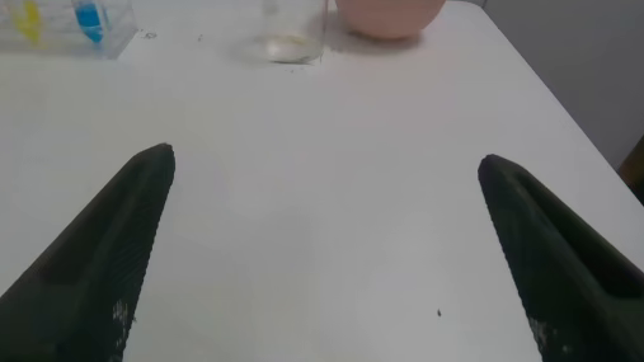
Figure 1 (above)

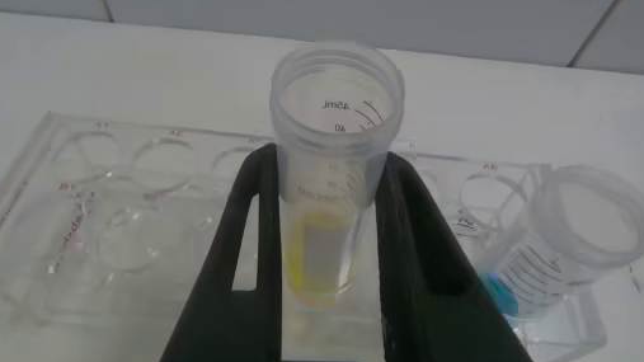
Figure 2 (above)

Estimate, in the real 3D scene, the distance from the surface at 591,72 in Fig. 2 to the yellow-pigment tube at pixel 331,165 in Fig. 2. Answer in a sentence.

The yellow-pigment tube at pixel 331,165 in Fig. 2 lies at a distance from the surface at 591,72 in Fig. 2 of about 14.0 inches.

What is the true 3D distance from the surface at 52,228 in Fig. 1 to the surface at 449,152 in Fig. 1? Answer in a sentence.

The Euclidean distance from the surface at 52,228 in Fig. 1 to the surface at 449,152 in Fig. 1 measures 12.5 inches.

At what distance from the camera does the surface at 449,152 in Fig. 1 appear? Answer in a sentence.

In camera coordinates, the surface at 449,152 in Fig. 1 has a depth of 14.6 inches.

